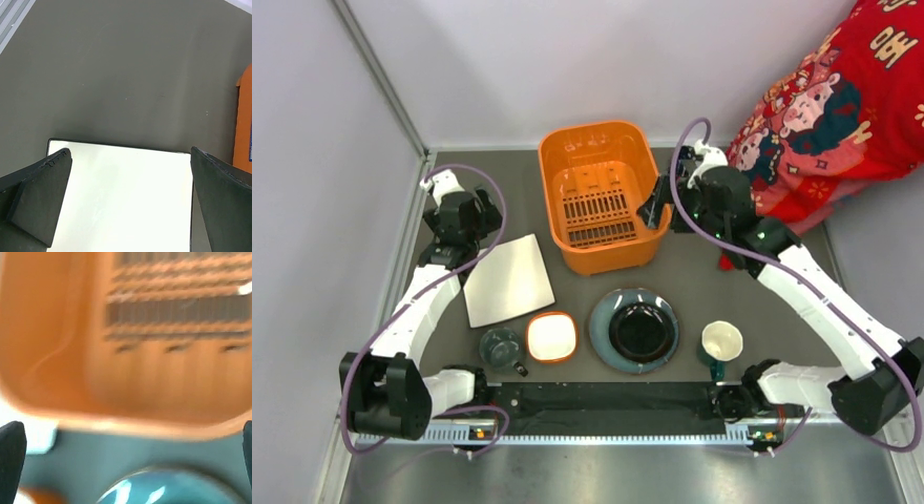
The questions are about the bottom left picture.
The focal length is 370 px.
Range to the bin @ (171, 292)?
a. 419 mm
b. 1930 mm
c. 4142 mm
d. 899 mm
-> a
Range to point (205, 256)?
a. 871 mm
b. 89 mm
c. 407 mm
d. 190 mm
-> c
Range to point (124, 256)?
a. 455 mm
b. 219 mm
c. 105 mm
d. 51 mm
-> a
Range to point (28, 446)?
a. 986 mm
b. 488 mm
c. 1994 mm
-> b
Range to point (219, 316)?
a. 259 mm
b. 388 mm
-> b
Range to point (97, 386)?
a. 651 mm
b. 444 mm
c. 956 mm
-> b
